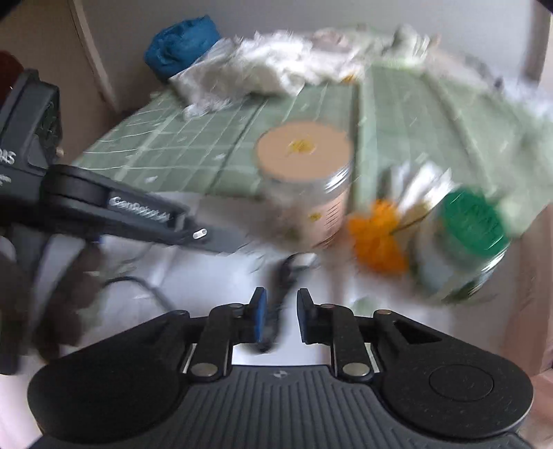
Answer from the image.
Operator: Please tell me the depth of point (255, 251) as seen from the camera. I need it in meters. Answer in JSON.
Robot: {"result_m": 0.251}
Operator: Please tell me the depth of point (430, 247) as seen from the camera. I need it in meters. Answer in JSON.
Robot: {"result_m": 0.178}
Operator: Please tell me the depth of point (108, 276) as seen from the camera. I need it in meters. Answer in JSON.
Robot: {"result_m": 0.246}
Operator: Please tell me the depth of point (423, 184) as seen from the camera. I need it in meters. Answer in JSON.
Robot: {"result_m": 0.259}
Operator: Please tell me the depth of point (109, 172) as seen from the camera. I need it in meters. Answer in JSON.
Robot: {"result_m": 0.370}
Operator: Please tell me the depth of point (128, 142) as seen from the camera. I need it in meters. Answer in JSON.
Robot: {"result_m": 0.424}
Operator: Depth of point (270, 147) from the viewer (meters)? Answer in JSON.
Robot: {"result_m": 0.188}
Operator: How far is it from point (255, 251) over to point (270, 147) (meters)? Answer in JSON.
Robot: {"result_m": 0.105}
